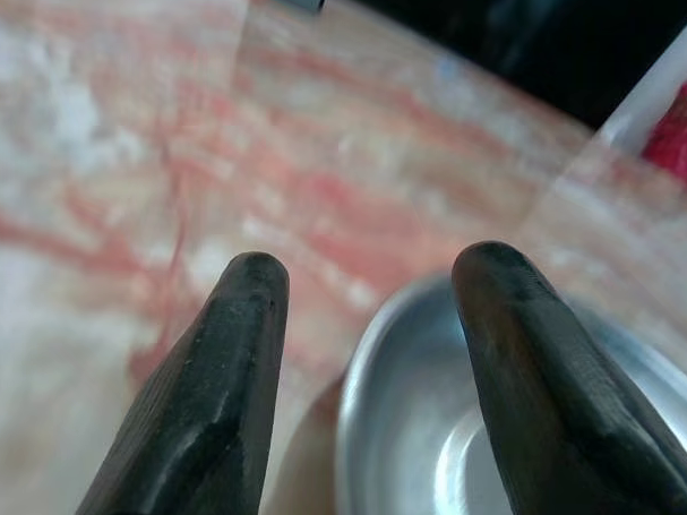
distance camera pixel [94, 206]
18.6 cm.
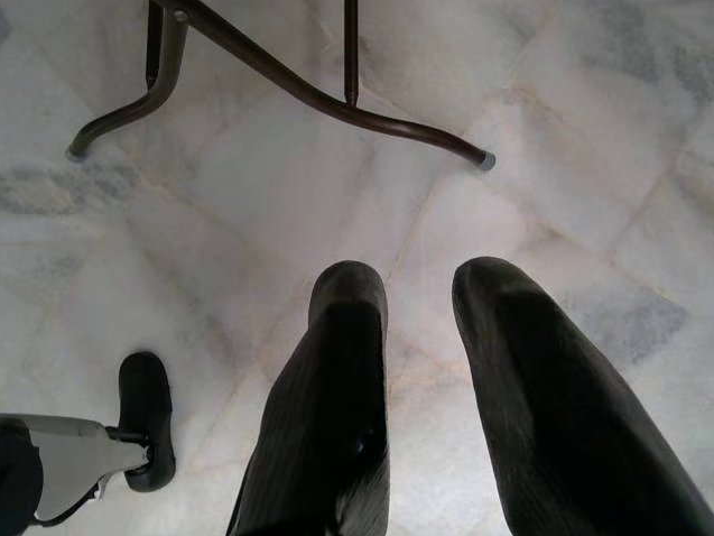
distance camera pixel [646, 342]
65.3 cm.
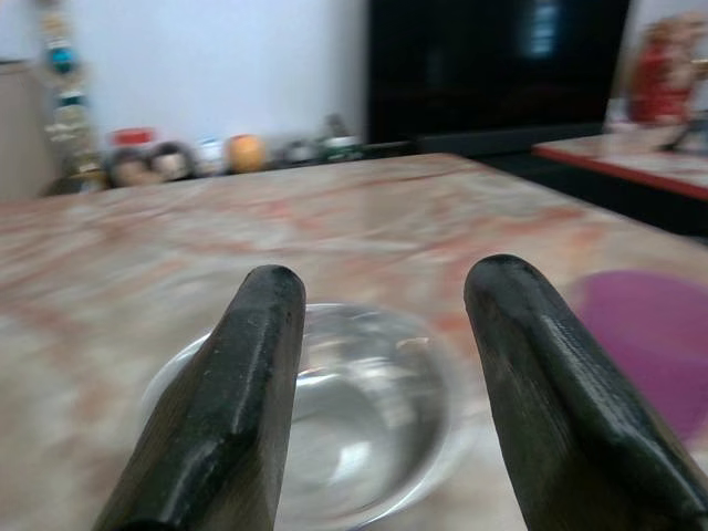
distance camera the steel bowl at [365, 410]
23.7 cm.
